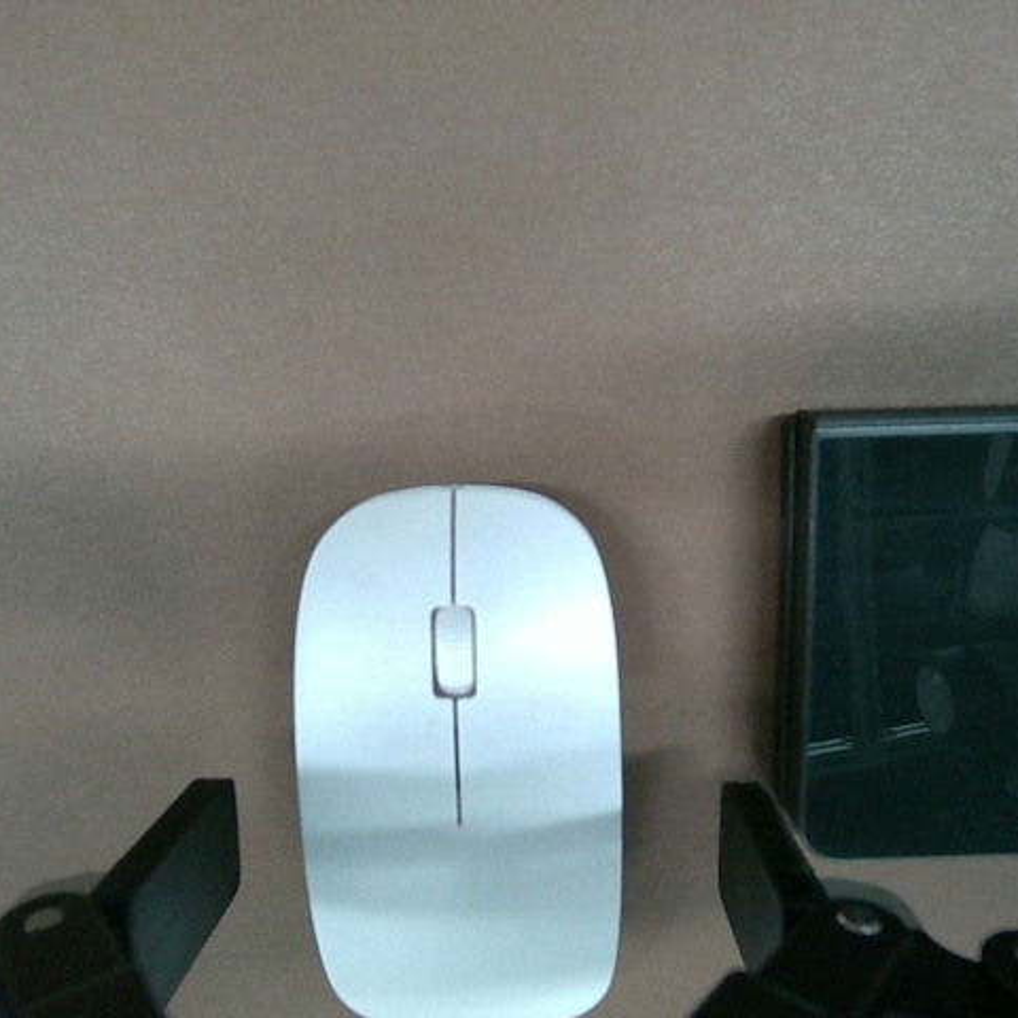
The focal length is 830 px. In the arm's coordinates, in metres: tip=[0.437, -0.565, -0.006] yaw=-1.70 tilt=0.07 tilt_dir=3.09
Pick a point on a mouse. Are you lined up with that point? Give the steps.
Mouse: pixel (461, 732)
Spot straight below the gripper: (478, 828)
Offset right in the picture ~ -0.002 m
Offset up in the picture ~ 0.029 m
Picture right, in the arm's axes = (cos(yaw), sin(yaw)) = (cos(-1.70), sin(-1.70)) = (-0.129, -0.992)
Picture up, in the arm's axes = (-sin(yaw), cos(yaw)) = (0.992, -0.129)
Move = offset right * picture right + offset up * picture up = -0.002 * (-0.129, -0.992) + 0.029 * (0.992, -0.129) = (0.029, -0.002) m
Goal = tip + move = (0.437, -0.565) + (0.029, -0.002) = (0.466, -0.567) m
Distance to move = sqrt(0.029**2 + (-0.002)**2) = 0.029 m
Lined up (within 0.02 m)? 0.029 >= 0.02, so no
